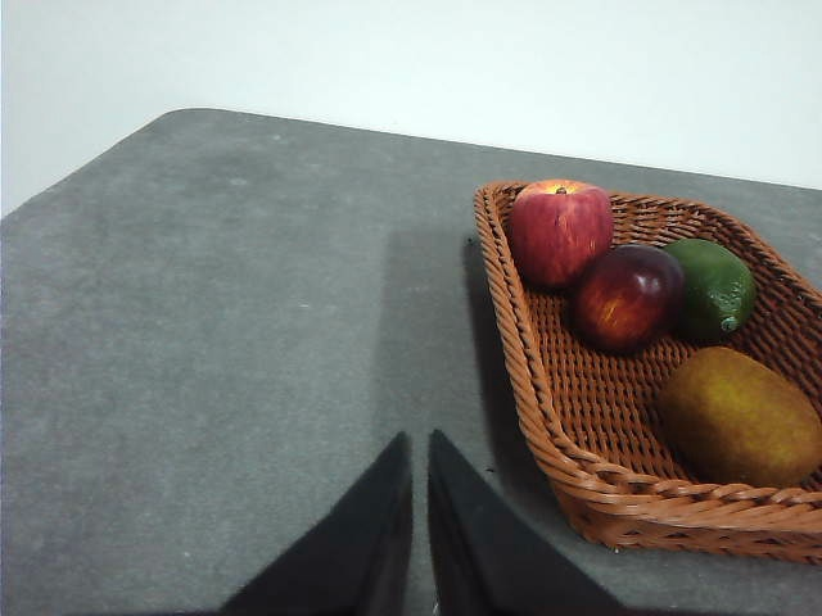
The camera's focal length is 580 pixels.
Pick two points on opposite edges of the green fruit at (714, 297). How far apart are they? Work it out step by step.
True span ≈ 6.5 cm
Opposite edges: (705, 240), (722, 338)
Span in pixels = √((722 − 705)² + (338 − 240)²) = 99 px
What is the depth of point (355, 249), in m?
0.438
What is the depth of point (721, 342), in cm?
35.6
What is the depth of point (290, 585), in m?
0.072
